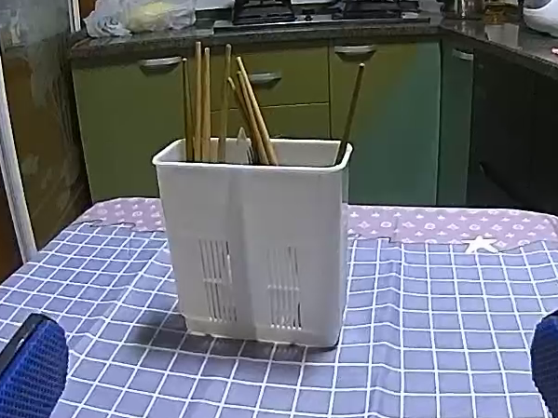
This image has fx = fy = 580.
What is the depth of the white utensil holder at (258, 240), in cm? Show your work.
Actual span: about 14.0 cm
Edge pixels: (168, 240), (348, 243)
Span in pixels = sqrt((348 - 168)^2 + (243 - 240)^2) = 180 px
Distance from the camera = focal length * actual span / span in pixels = 580 * 14.0 / 180 = 45.1 cm
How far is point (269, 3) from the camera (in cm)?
208.6
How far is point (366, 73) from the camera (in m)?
1.944
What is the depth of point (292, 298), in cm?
43.7
